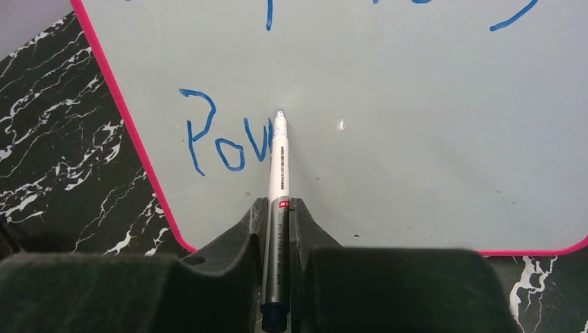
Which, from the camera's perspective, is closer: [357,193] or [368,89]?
[368,89]

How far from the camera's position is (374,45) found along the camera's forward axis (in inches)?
6.68

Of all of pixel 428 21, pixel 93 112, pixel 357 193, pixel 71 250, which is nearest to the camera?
pixel 428 21

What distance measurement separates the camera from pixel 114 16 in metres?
0.170

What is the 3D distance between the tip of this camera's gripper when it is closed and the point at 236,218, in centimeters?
10.2

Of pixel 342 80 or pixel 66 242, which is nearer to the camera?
pixel 342 80

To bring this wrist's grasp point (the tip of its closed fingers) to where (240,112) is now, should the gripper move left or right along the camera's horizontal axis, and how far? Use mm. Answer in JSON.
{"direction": "left", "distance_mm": 28}

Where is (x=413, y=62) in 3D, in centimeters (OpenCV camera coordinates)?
(6.9, -6.2, 17.3)

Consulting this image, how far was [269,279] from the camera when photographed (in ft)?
0.335

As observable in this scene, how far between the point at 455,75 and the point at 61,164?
42.5cm

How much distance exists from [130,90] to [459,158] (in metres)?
0.223

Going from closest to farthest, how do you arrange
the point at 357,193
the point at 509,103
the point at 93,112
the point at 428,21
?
the point at 428,21 < the point at 509,103 < the point at 357,193 < the point at 93,112

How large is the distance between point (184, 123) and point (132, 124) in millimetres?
37

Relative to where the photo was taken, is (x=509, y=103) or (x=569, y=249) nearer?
(x=509, y=103)

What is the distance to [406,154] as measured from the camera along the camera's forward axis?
0.205 meters

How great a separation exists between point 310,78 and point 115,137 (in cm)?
30.0

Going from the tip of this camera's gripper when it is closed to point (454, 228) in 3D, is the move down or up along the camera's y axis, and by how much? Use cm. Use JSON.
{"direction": "down", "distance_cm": 2.9}

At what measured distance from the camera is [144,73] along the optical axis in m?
0.186

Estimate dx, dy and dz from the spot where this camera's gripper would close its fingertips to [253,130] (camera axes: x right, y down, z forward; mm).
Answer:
(-20, -44, 53)

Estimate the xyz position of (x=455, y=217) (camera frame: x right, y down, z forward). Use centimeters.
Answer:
(12.4, 3.7, 23.0)

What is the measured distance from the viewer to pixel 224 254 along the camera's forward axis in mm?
79

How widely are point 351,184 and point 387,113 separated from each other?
0.191ft

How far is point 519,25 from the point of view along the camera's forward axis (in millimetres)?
158

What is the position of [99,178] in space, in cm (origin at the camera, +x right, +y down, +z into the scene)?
(-22.8, 1.0, 34.9)

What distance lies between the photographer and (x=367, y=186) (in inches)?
8.70

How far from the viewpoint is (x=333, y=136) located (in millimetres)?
202

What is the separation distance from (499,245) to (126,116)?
29.9cm
